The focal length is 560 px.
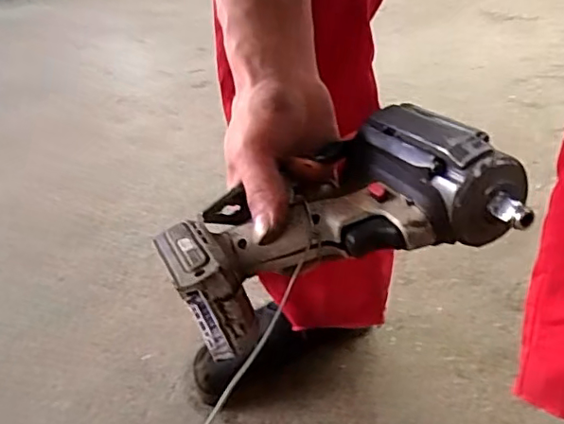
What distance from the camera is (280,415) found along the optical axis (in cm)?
65.0

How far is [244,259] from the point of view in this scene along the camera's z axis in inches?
13.06

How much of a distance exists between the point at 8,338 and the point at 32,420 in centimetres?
19.0

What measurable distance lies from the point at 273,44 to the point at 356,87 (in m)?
0.185

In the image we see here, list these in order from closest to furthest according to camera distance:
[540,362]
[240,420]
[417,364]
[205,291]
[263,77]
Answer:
[205,291], [263,77], [540,362], [240,420], [417,364]

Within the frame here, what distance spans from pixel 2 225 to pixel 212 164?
0.458 m

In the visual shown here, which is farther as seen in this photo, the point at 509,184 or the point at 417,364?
the point at 417,364

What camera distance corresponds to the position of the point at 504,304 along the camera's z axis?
813mm

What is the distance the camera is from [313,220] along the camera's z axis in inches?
13.06

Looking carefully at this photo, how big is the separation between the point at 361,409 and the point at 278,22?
44.9 centimetres

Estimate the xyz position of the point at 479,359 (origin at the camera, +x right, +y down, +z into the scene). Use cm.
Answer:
(25.2, 18.8, 71.5)

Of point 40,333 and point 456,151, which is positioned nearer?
point 456,151

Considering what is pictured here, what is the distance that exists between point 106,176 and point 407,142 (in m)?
1.070

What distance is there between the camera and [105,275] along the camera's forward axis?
92.9 cm

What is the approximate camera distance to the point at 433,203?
1.020ft

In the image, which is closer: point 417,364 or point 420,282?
point 417,364

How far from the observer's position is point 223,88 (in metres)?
0.555

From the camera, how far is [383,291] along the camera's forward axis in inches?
27.35

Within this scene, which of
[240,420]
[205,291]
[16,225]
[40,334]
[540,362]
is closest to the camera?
[205,291]

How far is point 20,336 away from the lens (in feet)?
2.662

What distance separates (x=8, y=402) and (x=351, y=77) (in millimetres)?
560

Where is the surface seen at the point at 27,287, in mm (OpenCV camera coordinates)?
(-421, 125, 926)

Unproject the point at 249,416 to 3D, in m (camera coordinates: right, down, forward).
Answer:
(-0.038, 0.239, 0.651)
